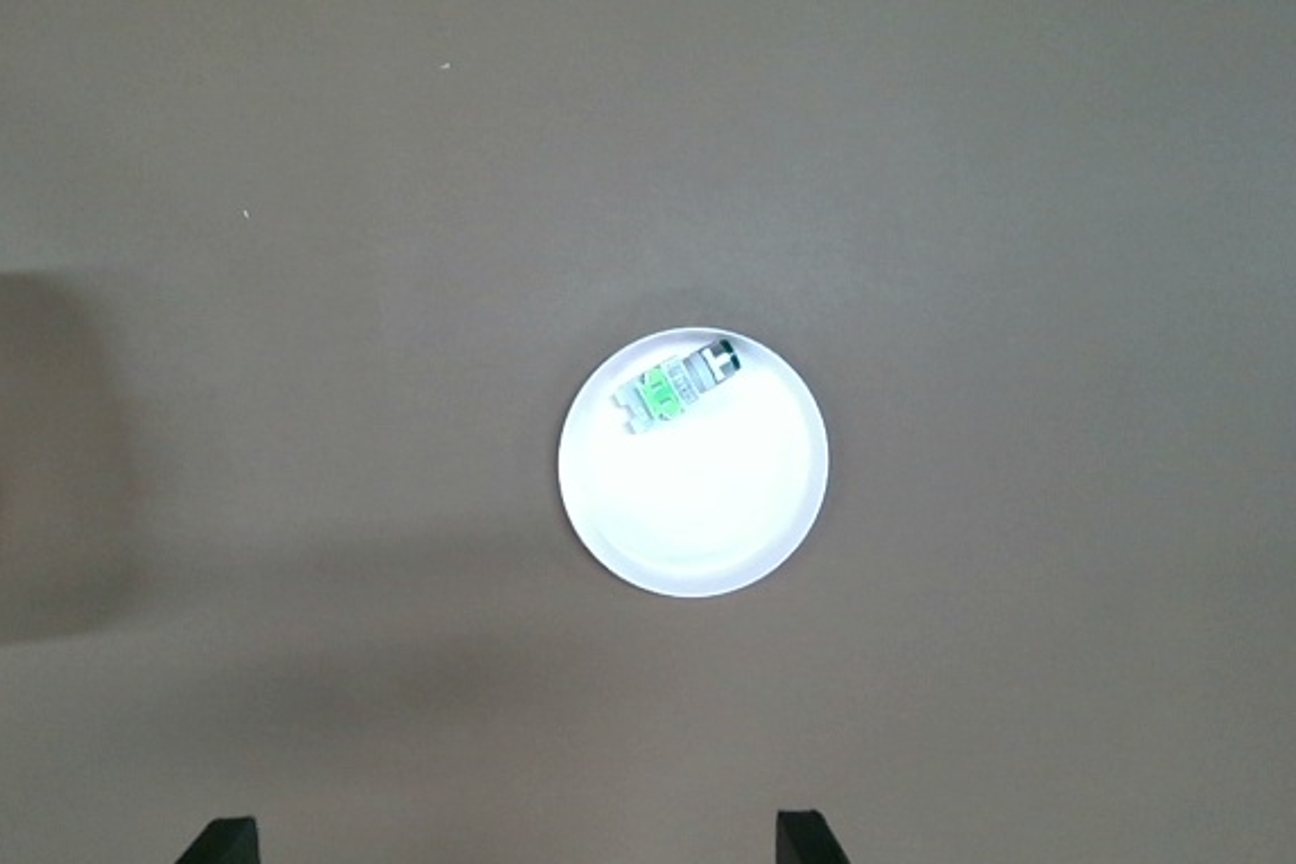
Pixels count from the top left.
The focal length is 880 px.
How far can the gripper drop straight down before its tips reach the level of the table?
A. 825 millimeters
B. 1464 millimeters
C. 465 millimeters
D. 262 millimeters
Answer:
C
